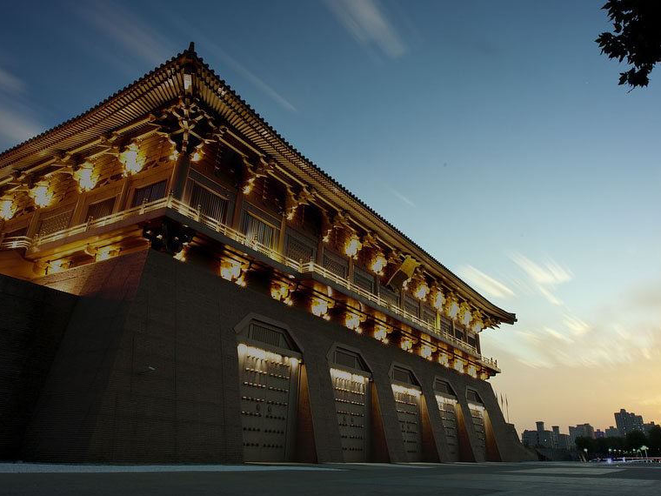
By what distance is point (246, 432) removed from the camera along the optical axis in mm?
12946

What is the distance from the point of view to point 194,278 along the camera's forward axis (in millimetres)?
12579

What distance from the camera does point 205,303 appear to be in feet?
41.3

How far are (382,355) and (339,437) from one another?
5.54m

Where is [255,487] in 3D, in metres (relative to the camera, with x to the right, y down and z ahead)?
(-0.87, 2.76, 5.08)

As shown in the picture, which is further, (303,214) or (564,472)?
(303,214)

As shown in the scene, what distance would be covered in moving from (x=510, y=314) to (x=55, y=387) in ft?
101

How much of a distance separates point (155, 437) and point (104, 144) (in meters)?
9.81

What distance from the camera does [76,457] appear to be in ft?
27.9

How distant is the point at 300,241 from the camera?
1802cm

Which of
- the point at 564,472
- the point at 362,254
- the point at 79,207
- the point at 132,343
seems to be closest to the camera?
the point at 132,343

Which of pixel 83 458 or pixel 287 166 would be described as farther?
pixel 287 166

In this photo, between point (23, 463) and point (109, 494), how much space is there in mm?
6243

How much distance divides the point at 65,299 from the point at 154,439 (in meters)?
4.85

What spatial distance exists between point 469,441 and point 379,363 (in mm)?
9364

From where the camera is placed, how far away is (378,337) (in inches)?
831

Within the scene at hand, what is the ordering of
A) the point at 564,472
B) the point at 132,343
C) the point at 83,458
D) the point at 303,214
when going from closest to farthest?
the point at 83,458 → the point at 132,343 → the point at 564,472 → the point at 303,214

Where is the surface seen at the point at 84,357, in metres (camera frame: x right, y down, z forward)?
(-5.93, 2.63, 10.26)

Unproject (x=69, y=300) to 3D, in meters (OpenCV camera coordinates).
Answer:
(-7.24, 1.46, 11.74)

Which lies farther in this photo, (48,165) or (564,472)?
(48,165)

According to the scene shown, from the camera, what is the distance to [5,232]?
1789 centimetres

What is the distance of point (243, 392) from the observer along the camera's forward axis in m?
13.2

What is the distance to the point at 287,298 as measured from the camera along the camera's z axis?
53.5ft
